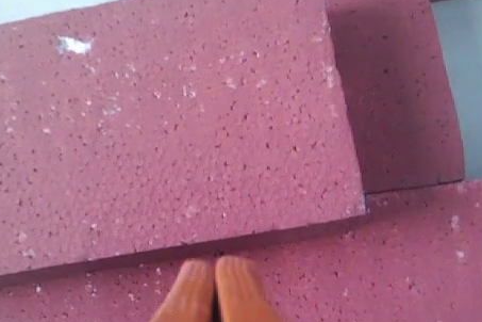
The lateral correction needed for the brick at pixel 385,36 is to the right.
